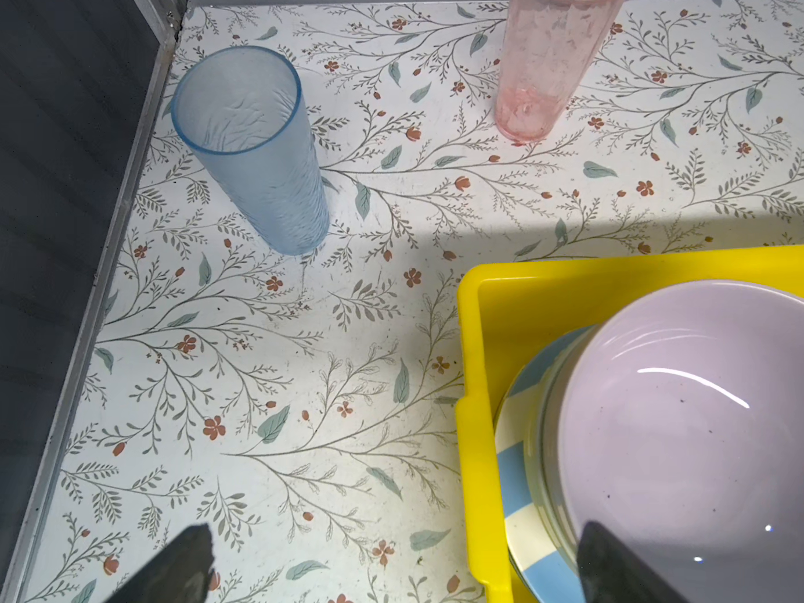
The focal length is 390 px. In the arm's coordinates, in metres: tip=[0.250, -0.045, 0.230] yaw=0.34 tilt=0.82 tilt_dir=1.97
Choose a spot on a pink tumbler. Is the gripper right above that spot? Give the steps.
Pink tumbler: pixel (565, 9)
Going straight down, the gripper lands at: (403, 499)
Gap right in the image ≈ 0.119 m
Gap up in the image ≈ 0.295 m
Image right, in the arm's axes = (cos(yaw), sin(yaw)) = (cos(0.34), sin(0.34)) = (0.943, 0.333)
Image up, in the arm's axes = (-sin(yaw), cos(yaw)) = (-0.333, 0.943)
Move = gap right · image right + gap up · image up = 0.119 · (0.943, 0.333) + 0.295 · (-0.333, 0.943) = (0.014, 0.318) m
Goal = tip + move = (0.250, -0.045) + (0.014, 0.318) = (0.264, 0.273) m
Distance to move = √(0.014² + 0.318²) = 0.318 m
Lined up (within 0.02 m)? 0.318 ≥ 0.02, so no
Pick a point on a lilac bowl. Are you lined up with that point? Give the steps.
Lilac bowl: pixel (743, 437)
Going straight down, the gripper lands at: (403, 499)
Gap right in the image ≈ 0.189 m
Gap up in the image ≈ 0.033 m
Image right, in the arm's axes = (cos(yaw), sin(yaw)) = (cos(0.34), sin(0.34)) = (0.943, 0.333)
Image up, in the arm's axes = (-sin(yaw), cos(yaw)) = (-0.333, 0.943)
Move = gap right · image right + gap up · image up = 0.189 · (0.943, 0.333) + 0.033 · (-0.333, 0.943) = (0.167, 0.094) m
Goal = tip + move = (0.250, -0.045) + (0.167, 0.094) = (0.417, 0.049) m
Distance to move = √(0.167² + 0.094²) = 0.192 m
Lined up (within 0.02 m)? 0.192 ≥ 0.02, so no
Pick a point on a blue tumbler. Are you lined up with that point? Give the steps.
Blue tumbler: pixel (240, 115)
Going straight down, the gripper lands at: (403, 499)
Gap right in the image ≈ -0.117 m
Gap up in the image ≈ 0.258 m
Image right, in the arm's axes = (cos(yaw), sin(yaw)) = (cos(0.34), sin(0.34)) = (0.943, 0.333)
Image up, in the arm's axes = (-sin(yaw), cos(yaw)) = (-0.333, 0.943)
Move = gap right · image right + gap up · image up = -0.117 · (0.943, 0.333) + 0.258 · (-0.333, 0.943) = (-0.196, 0.204) m
Goal = tip + move = (0.250, -0.045) + (-0.196, 0.204) = (0.054, 0.159) m
Distance to move = √((-0.196)² + 0.204²) = 0.283 m
Lined up (within 0.02 m)? 0.283 ≥ 0.02, so no
